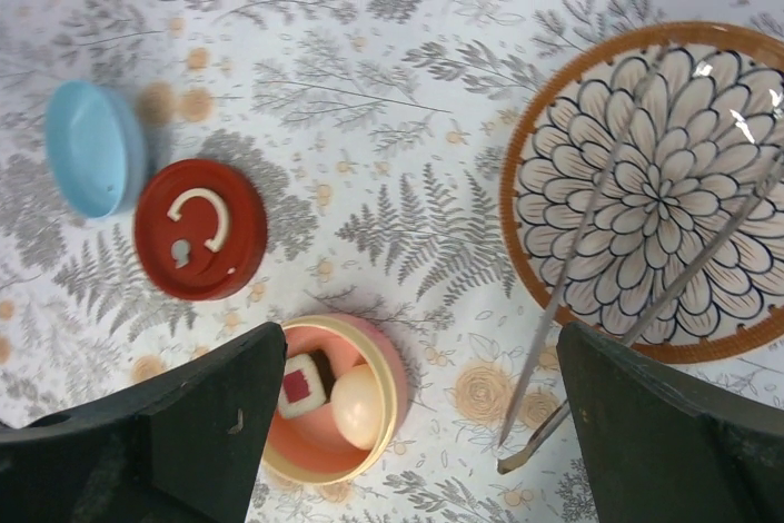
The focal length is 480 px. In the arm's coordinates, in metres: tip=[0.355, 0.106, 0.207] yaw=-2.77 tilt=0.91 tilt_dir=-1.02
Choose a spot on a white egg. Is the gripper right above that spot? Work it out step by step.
White egg: at (355, 394)
Where the gripper would land: (491, 300)
Error right in the image ≈ -0.087 m
Error up in the image ≈ -0.062 m
Image right, in the arm's axes = (cos(yaw), sin(yaw)) = (cos(-2.77), sin(-2.77)) = (-0.932, -0.363)
Image up, in the arm's axes = (-sin(yaw), cos(yaw)) = (0.363, -0.932)
Move = error right · image right + error up · image up = -0.087 · (-0.932, -0.363) + (-0.062) · (0.363, -0.932) = (0.059, 0.089) m
Target = tip + move = (0.355, 0.106) + (0.059, 0.089) = (0.414, 0.195) m
Length of the move = √(0.059² + 0.089²) = 0.107 m
Lined up (within 0.02 m)? 0.107 ≥ 0.02, so no
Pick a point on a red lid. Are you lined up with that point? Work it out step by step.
Red lid: at (198, 194)
Where the gripper would land: (491, 300)
Error right in the image ≈ -0.229 m
Error up in the image ≈ 0.086 m
Image right, in the arm's axes = (cos(yaw), sin(yaw)) = (cos(-2.77), sin(-2.77)) = (-0.932, -0.363)
Image up, in the arm's axes = (-sin(yaw), cos(yaw)) = (0.363, -0.932)
Move = error right · image right + error up · image up = -0.229 · (-0.932, -0.363) + 0.086 · (0.363, -0.932) = (0.245, 0.003) m
Target = tip + move = (0.355, 0.106) + (0.245, 0.003) = (0.600, 0.109) m
Length of the move = √(0.245² + 0.003²) = 0.245 m
Lined up (within 0.02 m)? 0.245 ≥ 0.02, so no
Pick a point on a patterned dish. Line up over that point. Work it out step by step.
Patterned dish: at (732, 95)
Where the gripper would land: (491, 300)
Error right in the image ≈ 0.153 m
Error up in the image ≈ 0.129 m
Image right, in the arm's axes = (cos(yaw), sin(yaw)) = (cos(-2.77), sin(-2.77)) = (-0.932, -0.363)
Image up, in the arm's axes = (-sin(yaw), cos(yaw)) = (0.363, -0.932)
Move = error right · image right + error up · image up = 0.153 · (-0.932, -0.363) + 0.129 · (0.363, -0.932) = (-0.096, -0.176) m
Target = tip + move = (0.355, 0.106) + (-0.096, -0.176) = (0.259, -0.070) m
Length of the move = √((-0.096)² + (-0.176)²) = 0.200 m
Lined up to begin with (within 0.02 m)? 0.200 ≥ 0.02, so no
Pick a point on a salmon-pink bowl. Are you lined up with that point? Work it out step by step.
Salmon-pink bowl: at (309, 455)
Where the gripper would land: (491, 300)
Error right in the image ≈ -0.129 m
Error up in the image ≈ -0.111 m
Image right, in the arm's axes = (cos(yaw), sin(yaw)) = (cos(-2.77), sin(-2.77)) = (-0.932, -0.363)
Image up, in the arm's axes = (-sin(yaw), cos(yaw)) = (0.363, -0.932)
Move = error right · image right + error up · image up = -0.129 · (-0.932, -0.363) + (-0.111) · (0.363, -0.932) = (0.080, 0.150) m
Target = tip + move = (0.355, 0.106) + (0.080, 0.150) = (0.435, 0.256) m
Length of the move = √(0.080² + 0.150²) = 0.170 m
Lined up (within 0.02 m)? 0.170 ≥ 0.02, so no
